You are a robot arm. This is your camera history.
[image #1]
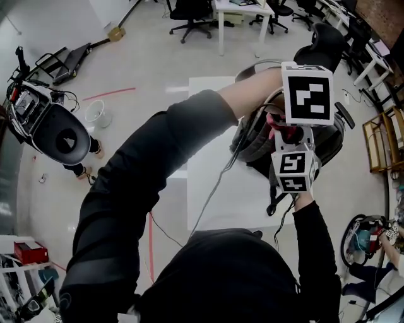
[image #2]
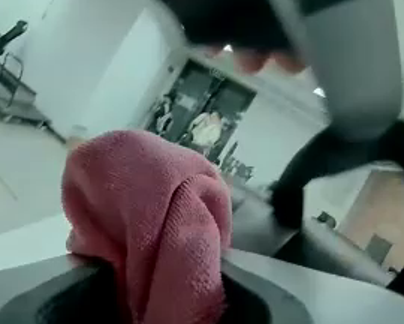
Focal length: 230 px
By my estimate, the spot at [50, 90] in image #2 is 10 ft from the camera.
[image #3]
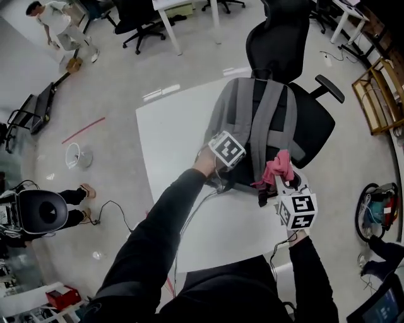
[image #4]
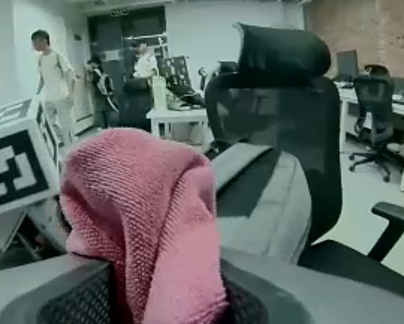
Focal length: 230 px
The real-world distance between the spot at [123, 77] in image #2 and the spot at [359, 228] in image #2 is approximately 17 ft.
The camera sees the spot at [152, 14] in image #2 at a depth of 10 ft.
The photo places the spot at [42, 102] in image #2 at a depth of 10 ft.
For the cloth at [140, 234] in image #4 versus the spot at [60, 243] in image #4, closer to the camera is the cloth at [140, 234] in image #4.
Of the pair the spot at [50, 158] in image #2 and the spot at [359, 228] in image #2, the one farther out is the spot at [359, 228] in image #2.
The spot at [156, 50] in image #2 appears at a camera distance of 12 ft.
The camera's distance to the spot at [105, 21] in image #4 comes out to 14 ft.
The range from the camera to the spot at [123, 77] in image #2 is 11 ft.
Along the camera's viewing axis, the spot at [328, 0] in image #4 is 11 ft out.
